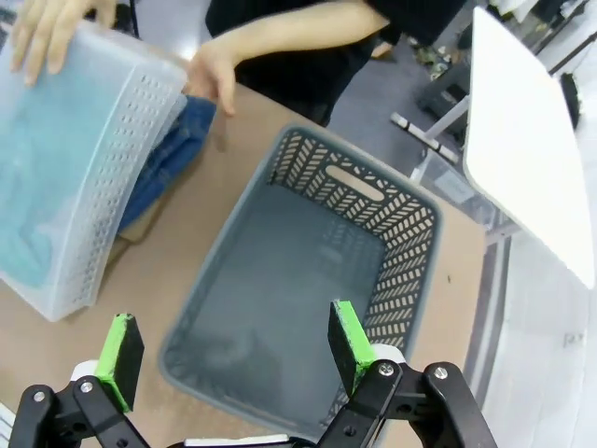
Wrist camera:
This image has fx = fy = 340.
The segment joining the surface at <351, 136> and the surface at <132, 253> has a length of 154.4 cm.
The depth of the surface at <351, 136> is 175.0 cm.
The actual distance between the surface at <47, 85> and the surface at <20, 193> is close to 10.9 cm.
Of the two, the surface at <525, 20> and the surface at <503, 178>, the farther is the surface at <525, 20>.
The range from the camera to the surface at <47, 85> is 22.5 cm.
